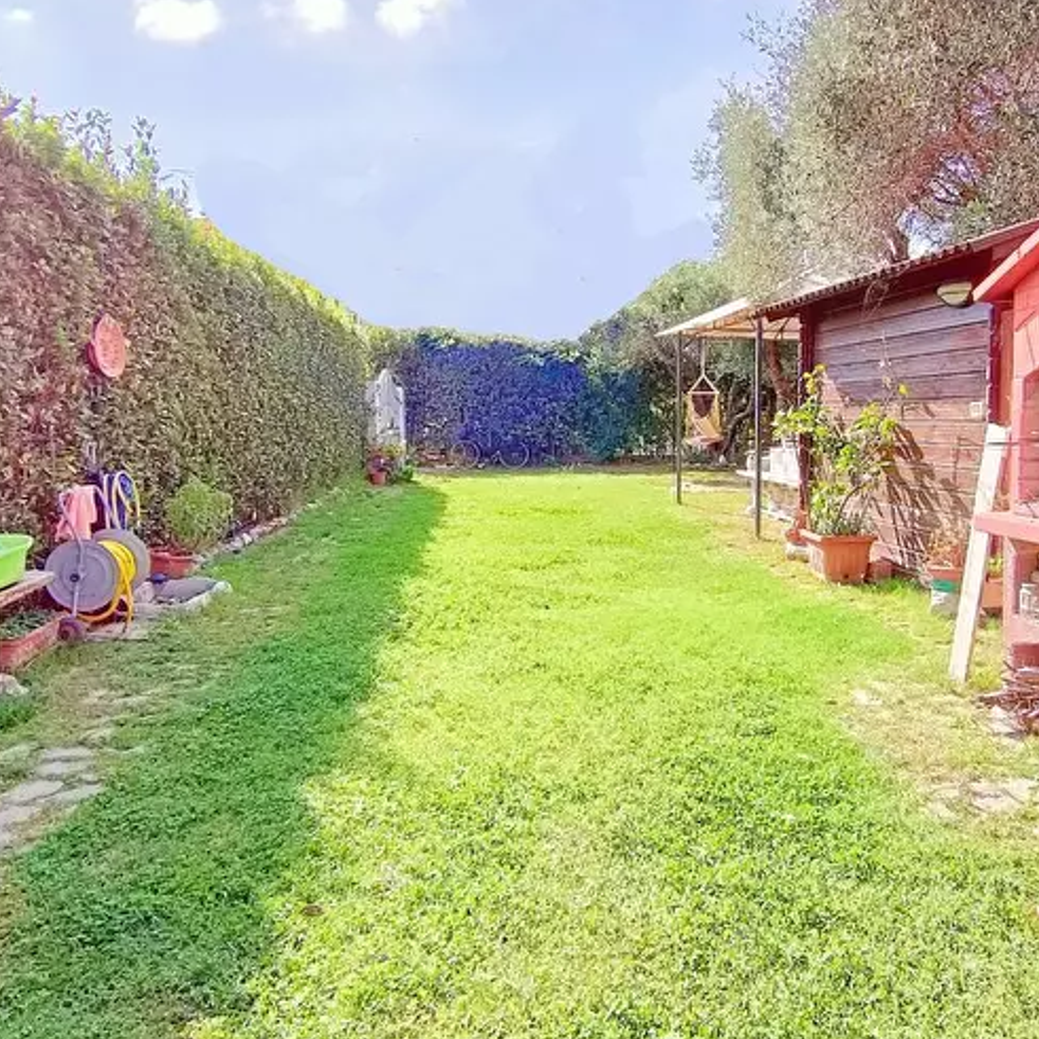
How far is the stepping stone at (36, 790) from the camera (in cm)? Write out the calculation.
Endpoints: (4, 803), (59, 780)
Actual span ≈ 20.9 cm
Apparent span = √((59 - 4)² + (803 - 780)²) = 60 px
Focal length ≈ 820 px
Depth = focal length × actual span / apparent span = 820 × 20.9 / 60 = 285.6 cm
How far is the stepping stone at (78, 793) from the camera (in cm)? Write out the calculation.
Endpoints: (52, 801), (100, 787)
Actual span ≈ 17.3 cm
Apparent span = √((100 - 52)² + (801 - 787)²) = 50 px
Depth = focal length × actual span / apparent span = 820 × 17.3 / 50 = 283.7 cm
